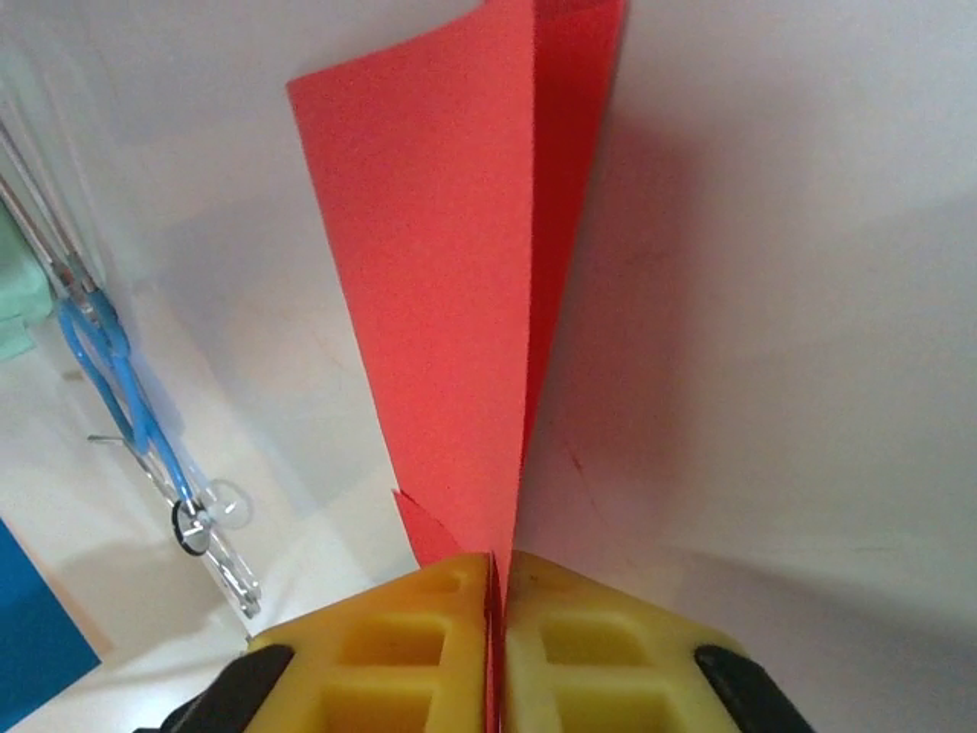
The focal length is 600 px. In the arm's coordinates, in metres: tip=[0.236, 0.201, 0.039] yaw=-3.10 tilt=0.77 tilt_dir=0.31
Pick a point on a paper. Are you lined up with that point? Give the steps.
Paper: pixel (449, 144)
Where the gripper would land if lowered straight down: (599, 482)
Offset right in the image ≈ -0.031 m
Offset up in the image ≈ 0.055 m
Image right, in the arm's axes = (cos(yaw), sin(yaw)) = (cos(-3.10), sin(-3.10)) = (-0.999, -0.042)
Image up, in the arm's axes = (-sin(yaw), cos(yaw)) = (0.042, -0.999)
Move = offset right × image right + offset up × image up = -0.031 × (-0.999, -0.042) + 0.055 × (0.042, -0.999) = (0.033, -0.054) m
Target = tip + move = (0.236, 0.201) + (0.033, -0.054) = (0.269, 0.147) m
Distance to move = √(0.033² + (-0.054)²) = 0.063 m
Lined up (within 0.02 m)? 0.063 ≥ 0.02, so no
